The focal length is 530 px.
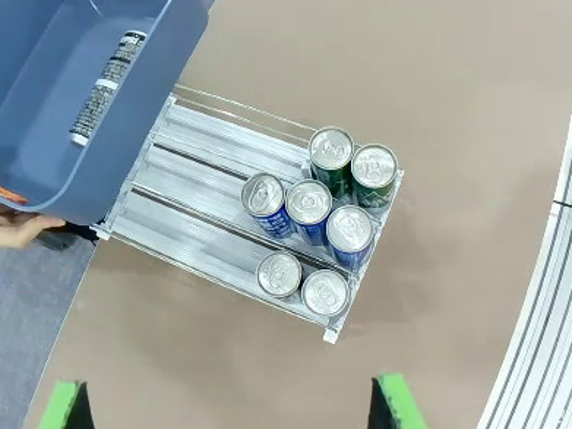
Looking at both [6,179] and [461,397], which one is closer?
[6,179]

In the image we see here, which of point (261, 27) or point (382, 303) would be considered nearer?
point (382, 303)

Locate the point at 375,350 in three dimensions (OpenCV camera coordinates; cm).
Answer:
(11.8, 17.6, 66.8)

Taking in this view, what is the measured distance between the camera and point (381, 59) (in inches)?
30.02

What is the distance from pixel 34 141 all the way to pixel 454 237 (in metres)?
0.55

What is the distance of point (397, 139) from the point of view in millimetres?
731

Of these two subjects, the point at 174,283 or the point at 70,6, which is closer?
the point at 70,6

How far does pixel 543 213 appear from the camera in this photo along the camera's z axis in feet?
2.23

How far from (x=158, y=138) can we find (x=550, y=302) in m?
0.67

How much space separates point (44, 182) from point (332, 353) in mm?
417

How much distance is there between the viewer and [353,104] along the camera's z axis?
75.1 cm

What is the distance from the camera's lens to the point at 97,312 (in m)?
0.73

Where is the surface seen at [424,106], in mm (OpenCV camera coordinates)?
(202, -156, 737)

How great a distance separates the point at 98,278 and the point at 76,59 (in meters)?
0.32

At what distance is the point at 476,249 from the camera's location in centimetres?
68.1

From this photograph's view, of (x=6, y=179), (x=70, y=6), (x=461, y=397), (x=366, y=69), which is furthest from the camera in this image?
(x=366, y=69)

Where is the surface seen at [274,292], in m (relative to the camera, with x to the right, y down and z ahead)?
(-0.012, 0.085, 0.577)

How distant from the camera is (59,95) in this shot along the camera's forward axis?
575mm

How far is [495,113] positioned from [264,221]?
1.259 ft

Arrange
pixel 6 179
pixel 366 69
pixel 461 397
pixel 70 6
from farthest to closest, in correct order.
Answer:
pixel 366 69, pixel 461 397, pixel 70 6, pixel 6 179

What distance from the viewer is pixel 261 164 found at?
0.74m

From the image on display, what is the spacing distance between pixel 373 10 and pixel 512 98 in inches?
9.96

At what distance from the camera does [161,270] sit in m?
0.73
